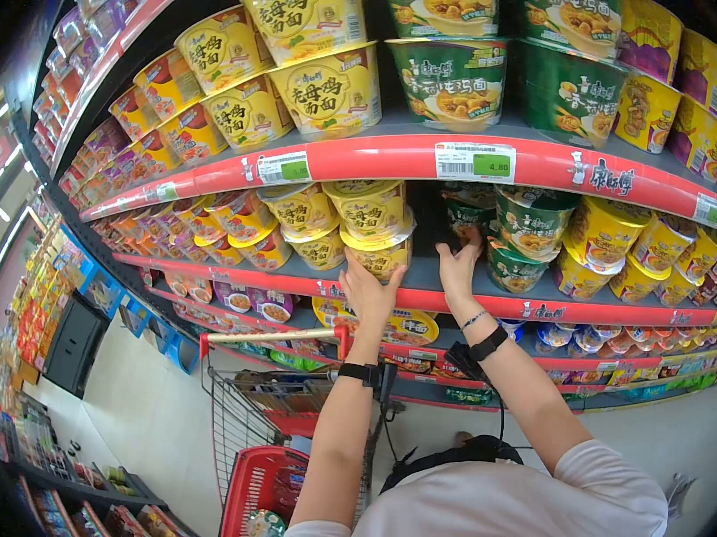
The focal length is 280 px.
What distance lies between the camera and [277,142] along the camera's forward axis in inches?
13.51

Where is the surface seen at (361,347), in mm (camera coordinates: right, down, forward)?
(4, 123, 421)

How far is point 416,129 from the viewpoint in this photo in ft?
0.873

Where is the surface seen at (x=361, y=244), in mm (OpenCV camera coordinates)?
(5, -39, 456)

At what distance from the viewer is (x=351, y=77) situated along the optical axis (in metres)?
0.235

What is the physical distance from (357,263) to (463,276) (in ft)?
0.620

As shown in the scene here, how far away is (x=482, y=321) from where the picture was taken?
365 millimetres

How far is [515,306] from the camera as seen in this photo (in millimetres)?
433

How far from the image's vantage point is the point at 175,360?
1.489 meters

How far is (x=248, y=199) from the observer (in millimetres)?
474

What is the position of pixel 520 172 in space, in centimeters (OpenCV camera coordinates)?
(16.4, -9.9, 23.5)

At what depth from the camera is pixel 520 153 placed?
0.739 ft

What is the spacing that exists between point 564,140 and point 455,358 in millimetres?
345

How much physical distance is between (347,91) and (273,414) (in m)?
0.901

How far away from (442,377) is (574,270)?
2.182 feet

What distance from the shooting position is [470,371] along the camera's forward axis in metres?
0.384
